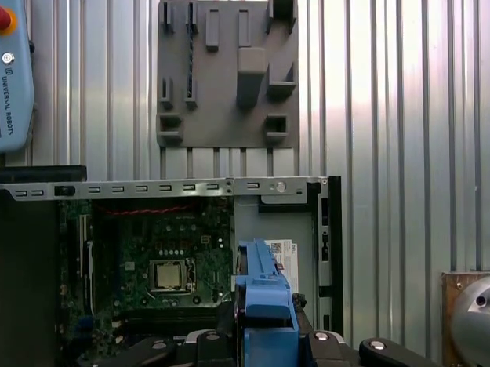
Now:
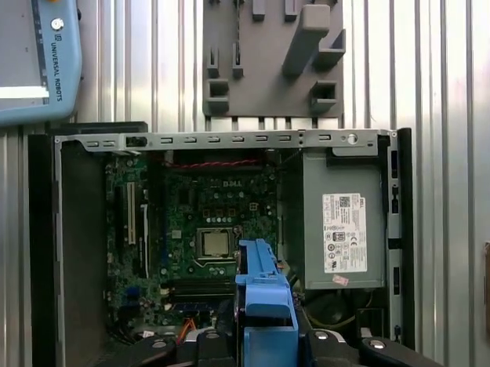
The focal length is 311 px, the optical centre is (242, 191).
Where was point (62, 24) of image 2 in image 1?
[13, 58]
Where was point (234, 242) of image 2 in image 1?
[187, 274]
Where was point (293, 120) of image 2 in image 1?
[248, 150]
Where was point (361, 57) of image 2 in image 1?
[317, 87]
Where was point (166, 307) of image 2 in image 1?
[117, 340]
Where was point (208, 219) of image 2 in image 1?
[161, 252]
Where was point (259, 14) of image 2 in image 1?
[213, 46]
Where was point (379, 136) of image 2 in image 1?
[308, 184]
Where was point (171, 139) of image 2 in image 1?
[98, 189]
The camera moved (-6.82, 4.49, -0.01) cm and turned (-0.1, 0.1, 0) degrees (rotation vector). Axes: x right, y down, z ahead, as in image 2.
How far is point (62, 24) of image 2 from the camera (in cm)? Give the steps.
Same point in image 1: (13, 58)
Lens distortion: small
With the camera's turn undone = (13, 58) rotated by (0.1, -0.1, 0) degrees = (12, 57)
Disparity in x = 12 - 62 = -50 px
Pixels from centre = 12 - 242 = -230 px
Depth = (focal length × move right - pixels from centre × move ahead) / disparity = (311 × (-6.82) - (-230) × (-0.01)) / (-50) = (-2121.02 - 2.3) / (-50) = -2123.32 / (-50) = 42.5 cm
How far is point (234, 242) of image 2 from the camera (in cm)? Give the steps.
Same point in image 1: (187, 274)
Lens distortion: small
With the camera's turn undone = (187, 274) rotated by (0.1, -0.1, 0) degrees = (186, 273)
Disparity in x = 186 - 234 = -48 px
Pixels from centre = 186 - 242 = -56 px
Depth = (focal length × move right - pixels from centre × move ahead) / disparity = (311 × (-6.82) - (-56) × (-0.01)) / (-48) = (-2121.02 - 0.56) / (-48) = -2121.58 / (-48) = 44.2 cm
